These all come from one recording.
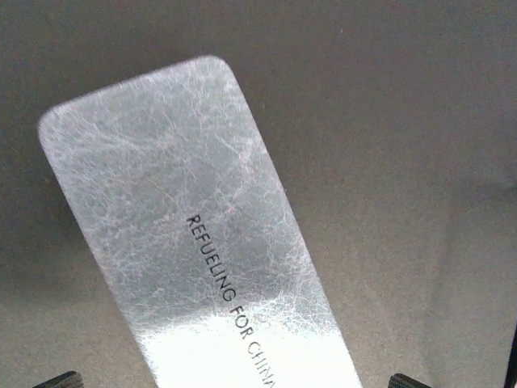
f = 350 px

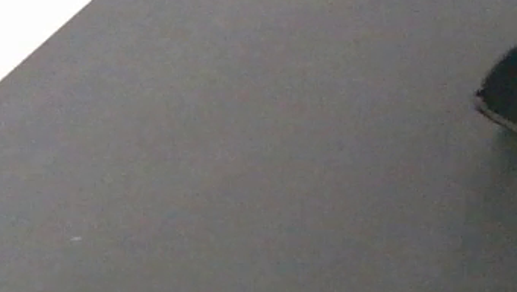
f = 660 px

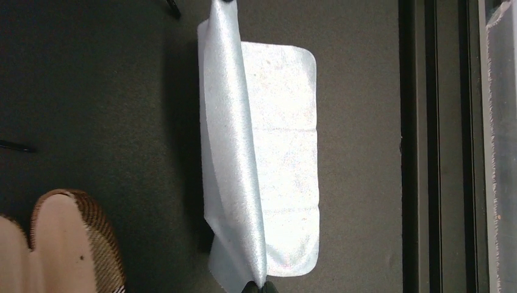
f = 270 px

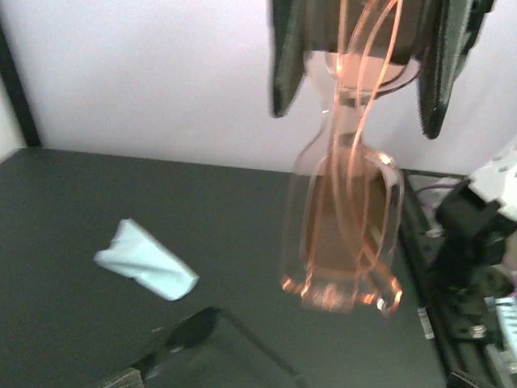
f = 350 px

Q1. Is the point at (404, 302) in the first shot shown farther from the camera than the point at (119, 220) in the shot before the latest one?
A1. Yes

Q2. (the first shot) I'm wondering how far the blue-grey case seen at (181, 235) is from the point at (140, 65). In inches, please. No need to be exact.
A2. About 3in

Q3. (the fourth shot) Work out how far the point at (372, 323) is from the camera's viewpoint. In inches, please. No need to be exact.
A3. About 17in

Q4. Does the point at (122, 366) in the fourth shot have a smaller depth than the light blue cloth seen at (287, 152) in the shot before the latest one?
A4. No

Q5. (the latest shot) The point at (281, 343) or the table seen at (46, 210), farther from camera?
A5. The table seen at (46, 210)

